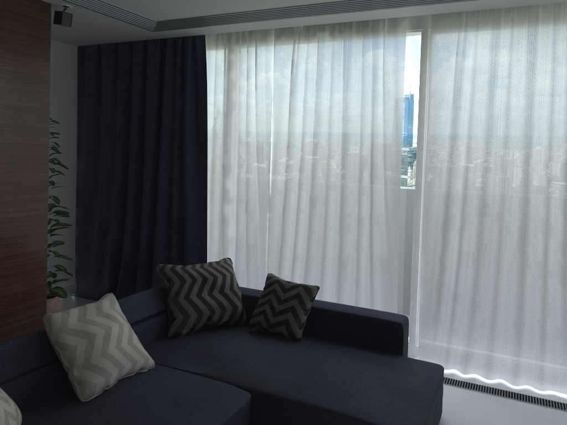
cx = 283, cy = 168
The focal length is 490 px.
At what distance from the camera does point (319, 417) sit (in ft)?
7.86

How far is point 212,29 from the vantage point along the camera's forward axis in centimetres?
409

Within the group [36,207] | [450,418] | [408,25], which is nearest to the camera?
[450,418]

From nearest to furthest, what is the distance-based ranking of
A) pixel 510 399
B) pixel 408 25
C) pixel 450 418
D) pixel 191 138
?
1. pixel 450 418
2. pixel 510 399
3. pixel 408 25
4. pixel 191 138

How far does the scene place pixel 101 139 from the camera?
4855 mm

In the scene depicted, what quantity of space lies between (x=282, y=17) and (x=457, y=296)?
2.39m

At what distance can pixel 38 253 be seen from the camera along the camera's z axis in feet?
11.5

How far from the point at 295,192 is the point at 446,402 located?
188 cm

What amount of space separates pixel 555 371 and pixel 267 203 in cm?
239

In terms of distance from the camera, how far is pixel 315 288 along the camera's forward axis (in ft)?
10.8

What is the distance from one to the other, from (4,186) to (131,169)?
1.50m

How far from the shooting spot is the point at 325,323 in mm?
3274

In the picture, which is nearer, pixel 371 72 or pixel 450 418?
pixel 450 418

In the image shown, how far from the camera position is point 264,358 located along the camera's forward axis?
112 inches

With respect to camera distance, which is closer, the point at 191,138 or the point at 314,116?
the point at 314,116

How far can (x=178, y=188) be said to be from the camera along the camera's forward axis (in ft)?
14.8

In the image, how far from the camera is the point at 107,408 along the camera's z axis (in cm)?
228

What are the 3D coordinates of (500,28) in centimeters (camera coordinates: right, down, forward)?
(147, -95, 331)

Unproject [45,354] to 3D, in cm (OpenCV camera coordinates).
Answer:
(-119, 93, 244)

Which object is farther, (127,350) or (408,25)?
(408,25)

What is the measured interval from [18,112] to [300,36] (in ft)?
7.10

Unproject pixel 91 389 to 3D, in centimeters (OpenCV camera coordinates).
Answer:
(-92, 105, 234)

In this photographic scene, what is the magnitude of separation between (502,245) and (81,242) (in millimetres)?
3959
